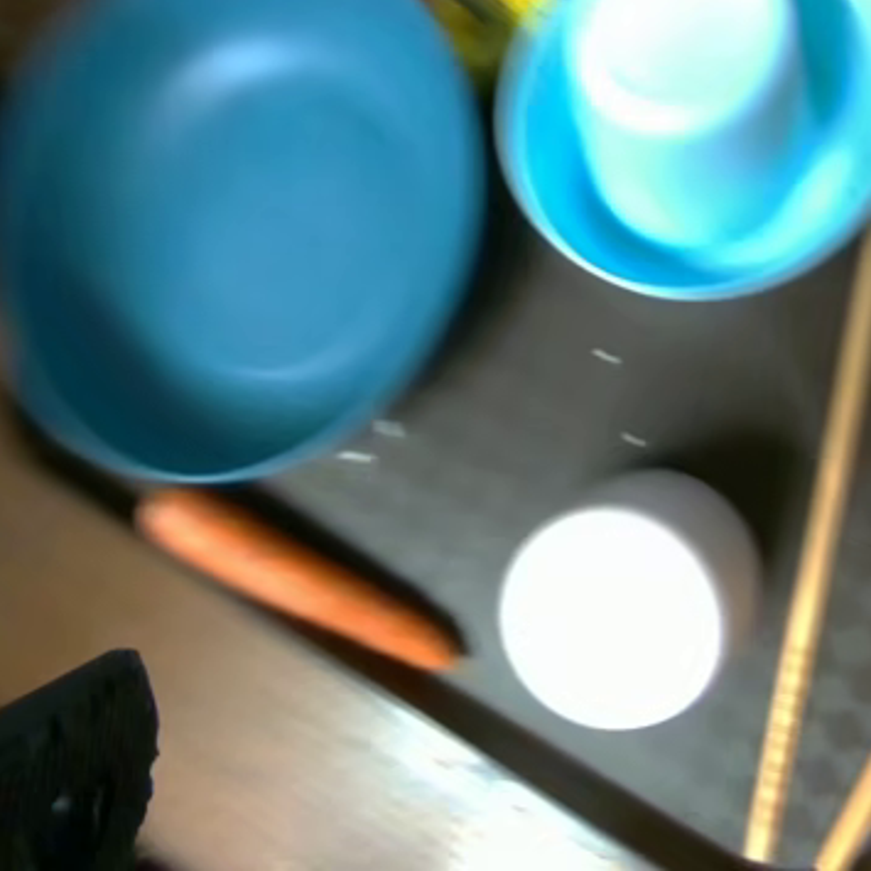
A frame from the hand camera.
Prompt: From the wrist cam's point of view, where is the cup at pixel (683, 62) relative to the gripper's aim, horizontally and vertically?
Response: right by 4 centimetres, up by 7 centimetres

